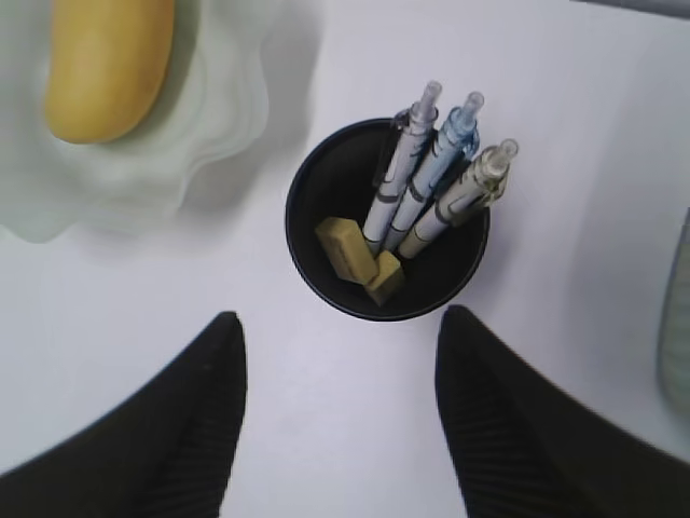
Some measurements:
[request] What's the forward offset of the pen holder at column 312, row 194 from the fingertips along the tool axis?
[reply] Still 12.8 cm.
[request] Align with the pen holder at column 312, row 194: left or right?
[reply] left
